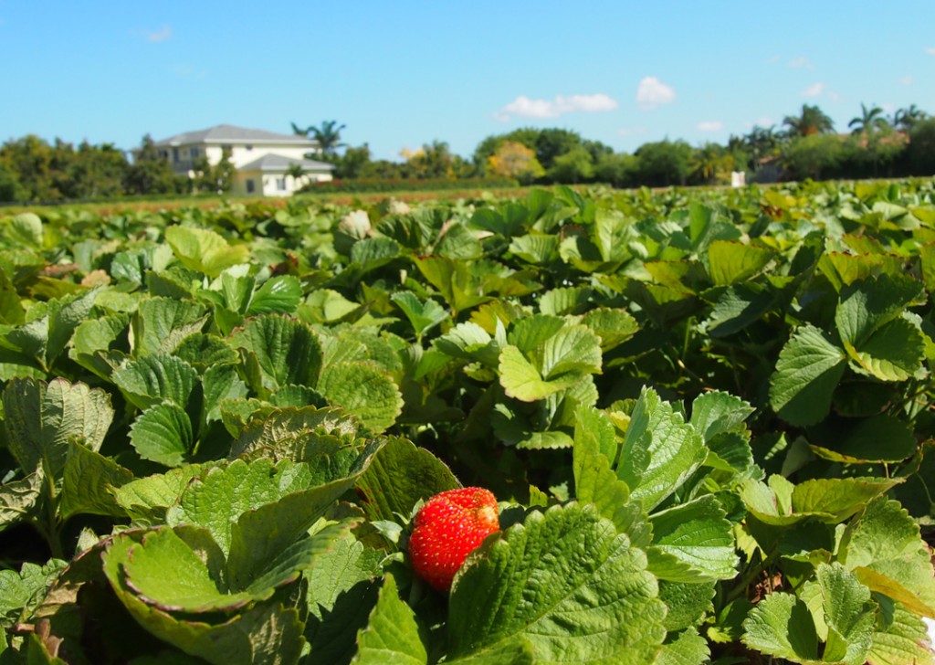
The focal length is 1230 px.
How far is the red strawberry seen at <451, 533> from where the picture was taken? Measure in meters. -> 0.483
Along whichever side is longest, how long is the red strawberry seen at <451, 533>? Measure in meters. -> 0.042
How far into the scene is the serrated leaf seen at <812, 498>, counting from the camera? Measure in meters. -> 0.492
